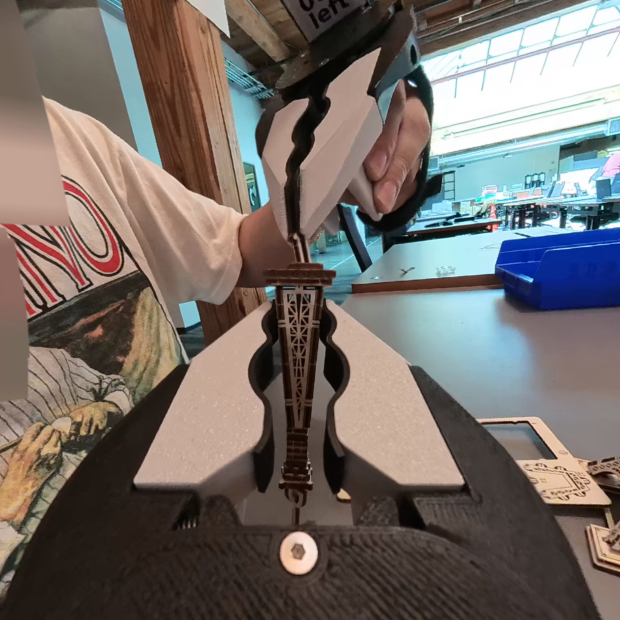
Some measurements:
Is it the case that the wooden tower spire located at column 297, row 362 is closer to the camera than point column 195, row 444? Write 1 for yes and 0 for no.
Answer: 0
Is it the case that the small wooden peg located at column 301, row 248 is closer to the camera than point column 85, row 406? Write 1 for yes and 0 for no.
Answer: 1
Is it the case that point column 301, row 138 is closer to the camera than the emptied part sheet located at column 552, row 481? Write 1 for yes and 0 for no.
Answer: 1
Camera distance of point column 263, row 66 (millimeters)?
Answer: Approximately 4941 millimeters
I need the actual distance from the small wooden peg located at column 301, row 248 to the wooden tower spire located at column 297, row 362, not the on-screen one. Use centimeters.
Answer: Approximately 4.5 centimeters
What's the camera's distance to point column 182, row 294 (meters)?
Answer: Approximately 0.438 meters
